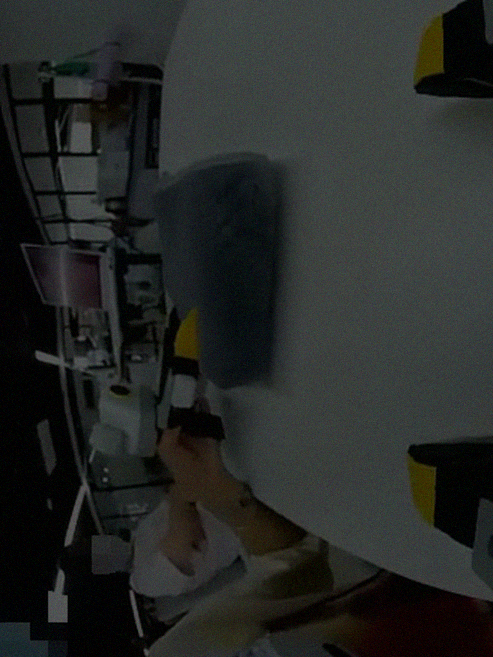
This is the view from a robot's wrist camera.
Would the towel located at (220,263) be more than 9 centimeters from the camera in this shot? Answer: Yes
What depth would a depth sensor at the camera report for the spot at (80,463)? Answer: 532.1 centimeters
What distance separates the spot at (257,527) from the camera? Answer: 34.2 centimeters
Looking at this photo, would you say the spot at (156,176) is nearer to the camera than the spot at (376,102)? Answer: No
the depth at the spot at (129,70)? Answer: 188.6 centimeters
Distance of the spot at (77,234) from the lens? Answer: 548.3 centimeters
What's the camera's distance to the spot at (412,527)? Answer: 13.8 centimeters
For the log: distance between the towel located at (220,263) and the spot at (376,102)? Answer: 14.6 centimeters
